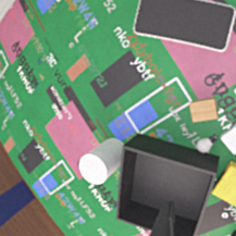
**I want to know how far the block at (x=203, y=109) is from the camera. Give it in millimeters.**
Roughly 336 millimeters

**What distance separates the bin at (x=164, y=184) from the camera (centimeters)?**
Roughly 42.2 centimeters

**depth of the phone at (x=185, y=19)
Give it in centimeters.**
Roughly 33.6 centimeters

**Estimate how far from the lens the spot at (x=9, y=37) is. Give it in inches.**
Roughly 20.6 inches

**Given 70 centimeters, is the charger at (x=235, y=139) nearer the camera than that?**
Yes

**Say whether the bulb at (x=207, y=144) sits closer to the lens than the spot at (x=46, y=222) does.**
Yes

